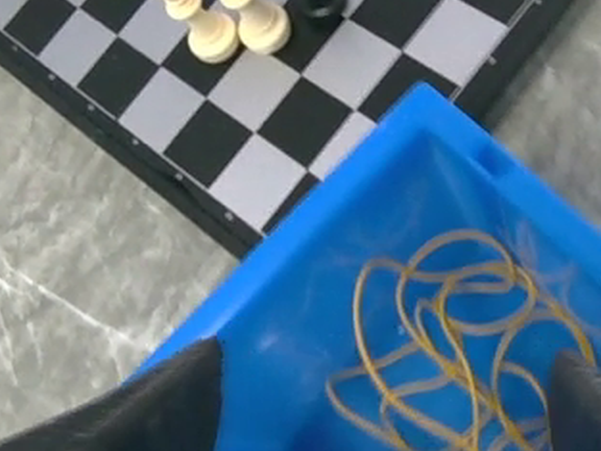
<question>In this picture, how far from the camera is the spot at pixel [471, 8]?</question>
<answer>34.8 cm or so.</answer>
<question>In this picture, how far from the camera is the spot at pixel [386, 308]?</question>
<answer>29.6 cm or so.</answer>
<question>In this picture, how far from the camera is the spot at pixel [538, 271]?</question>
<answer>26.5 cm or so.</answer>
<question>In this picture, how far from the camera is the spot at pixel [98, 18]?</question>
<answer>43.2 cm or so.</answer>
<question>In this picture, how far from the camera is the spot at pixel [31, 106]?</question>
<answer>45.7 cm or so.</answer>
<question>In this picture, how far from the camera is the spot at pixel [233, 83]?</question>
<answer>38.3 cm or so.</answer>
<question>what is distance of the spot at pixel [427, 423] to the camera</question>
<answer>The camera is 30.1 cm from the spot at pixel [427, 423].</answer>
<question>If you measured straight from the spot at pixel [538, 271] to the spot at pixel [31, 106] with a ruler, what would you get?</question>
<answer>Approximately 31.6 cm.</answer>
